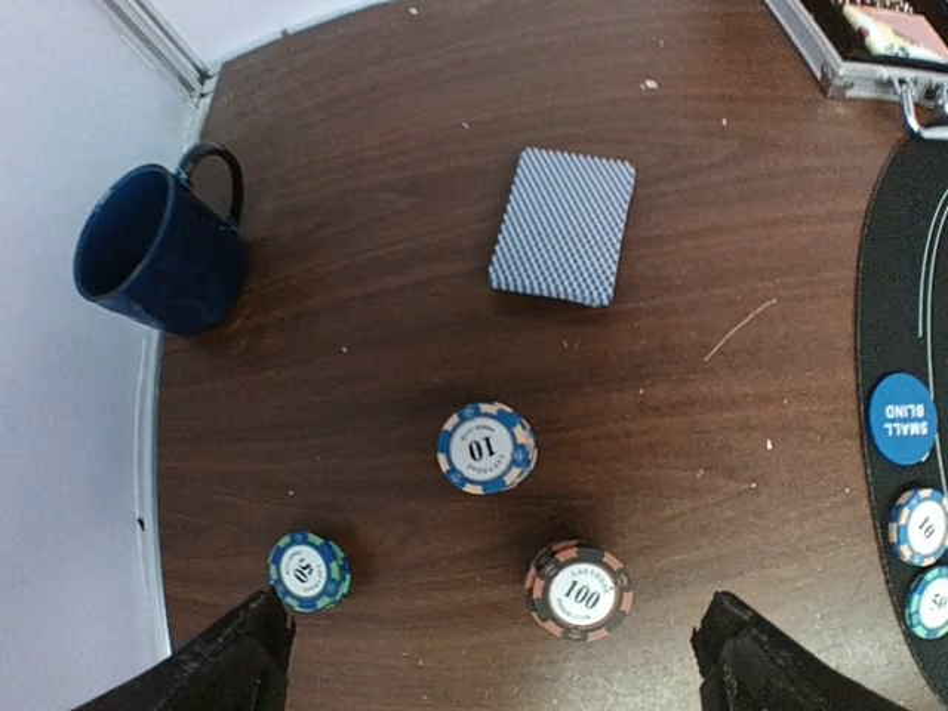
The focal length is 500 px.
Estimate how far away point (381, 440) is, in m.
0.255
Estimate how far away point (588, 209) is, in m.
0.248
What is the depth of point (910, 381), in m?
0.203
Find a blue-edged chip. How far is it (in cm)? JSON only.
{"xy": [485, 443], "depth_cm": 21.7}
